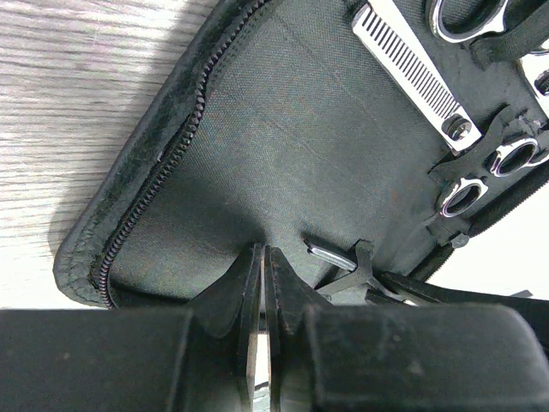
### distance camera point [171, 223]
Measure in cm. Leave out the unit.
12.1

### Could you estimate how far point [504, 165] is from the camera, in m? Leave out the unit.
0.190

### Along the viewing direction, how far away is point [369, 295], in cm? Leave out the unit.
21.4

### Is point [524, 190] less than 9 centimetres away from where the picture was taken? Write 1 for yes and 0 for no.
0

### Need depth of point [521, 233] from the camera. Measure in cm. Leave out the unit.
32.3

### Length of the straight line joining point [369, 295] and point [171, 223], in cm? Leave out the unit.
13.6

